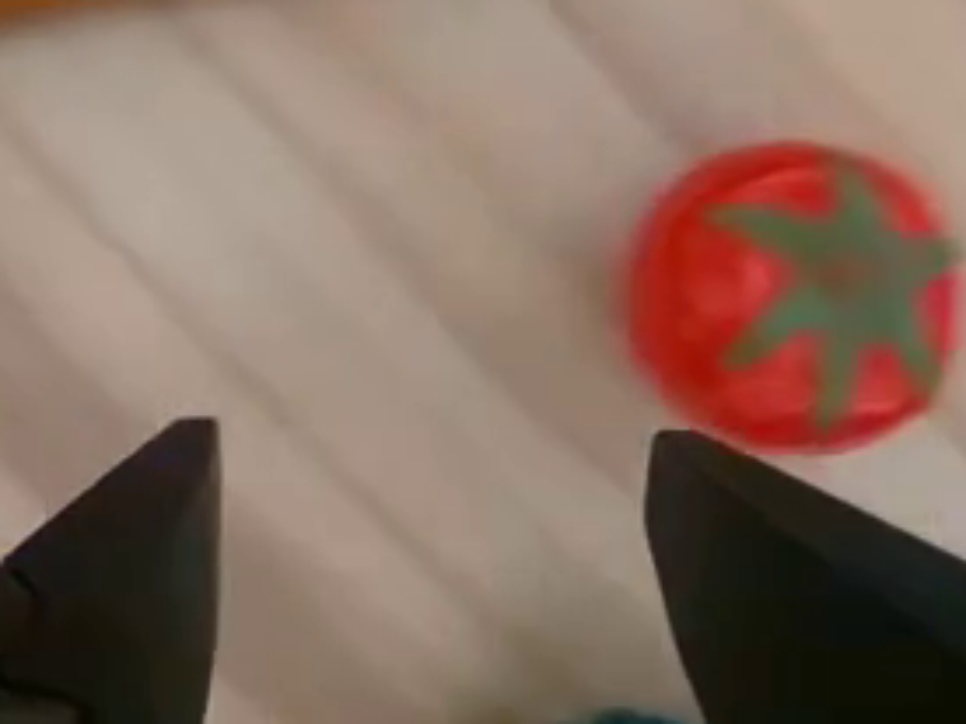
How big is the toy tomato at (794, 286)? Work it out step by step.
Real size ≈ 5.0 cm
Endpoints: (794, 145), (794, 449)
Size in the image = 449 − 145 = 304 px
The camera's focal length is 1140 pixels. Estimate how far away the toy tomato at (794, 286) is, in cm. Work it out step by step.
Distance = focal length × real size / size in the image = 1140 × 5.0 / 304 = 18.8 cm
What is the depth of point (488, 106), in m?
0.23
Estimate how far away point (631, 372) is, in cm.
22.9
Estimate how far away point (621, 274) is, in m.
0.23
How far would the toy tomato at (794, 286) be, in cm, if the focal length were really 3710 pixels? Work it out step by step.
Distance = focal length × real size / size in the image = 3710 × 5.0 / 304 = 61.0 cm
